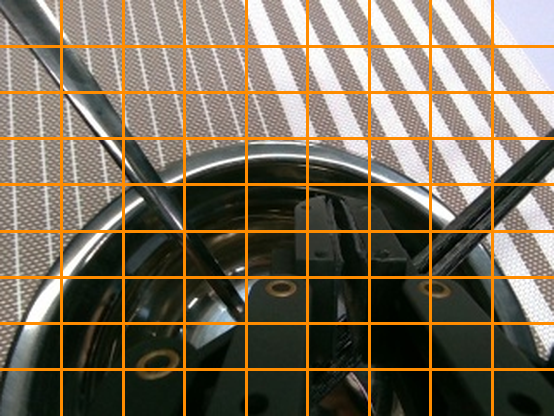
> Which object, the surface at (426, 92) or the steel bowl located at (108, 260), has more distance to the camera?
the surface at (426, 92)
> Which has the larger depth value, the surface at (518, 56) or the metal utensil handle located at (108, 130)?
the surface at (518, 56)
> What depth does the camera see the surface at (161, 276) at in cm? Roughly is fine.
roughly 13 centimetres
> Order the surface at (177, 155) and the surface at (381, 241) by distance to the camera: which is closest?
the surface at (381, 241)
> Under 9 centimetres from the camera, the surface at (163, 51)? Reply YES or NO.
NO
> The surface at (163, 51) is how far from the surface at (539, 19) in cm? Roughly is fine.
roughly 23 centimetres
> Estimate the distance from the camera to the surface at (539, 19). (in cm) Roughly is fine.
roughly 22 centimetres
